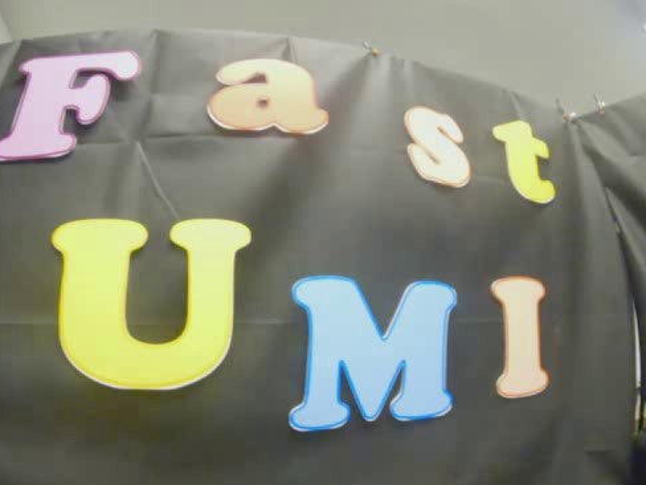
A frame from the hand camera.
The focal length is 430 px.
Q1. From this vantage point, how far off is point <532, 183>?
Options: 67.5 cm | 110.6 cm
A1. 110.6 cm

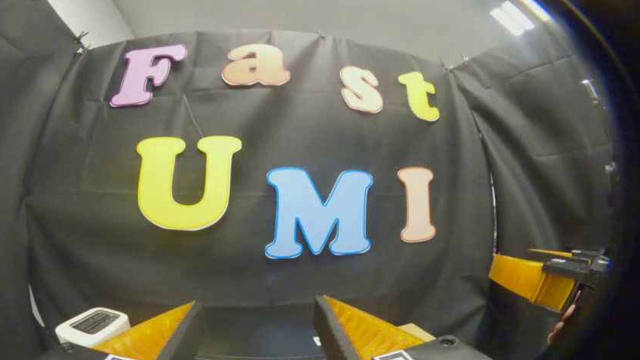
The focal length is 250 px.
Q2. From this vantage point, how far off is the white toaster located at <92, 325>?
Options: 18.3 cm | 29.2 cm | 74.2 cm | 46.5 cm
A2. 29.2 cm

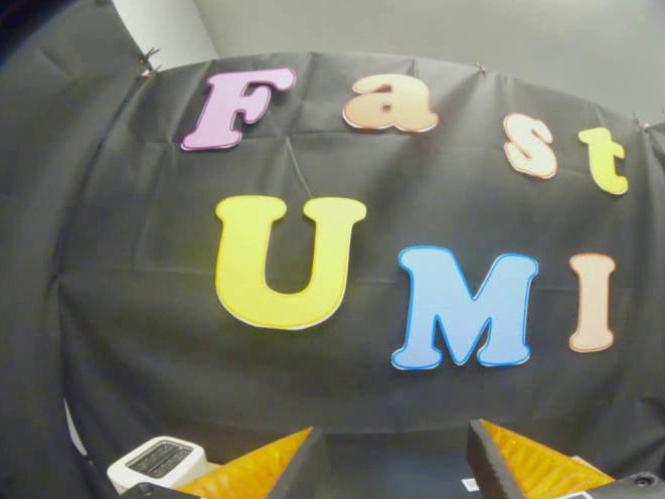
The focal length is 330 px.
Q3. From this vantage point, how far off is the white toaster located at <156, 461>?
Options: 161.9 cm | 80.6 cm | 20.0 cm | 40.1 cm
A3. 40.1 cm

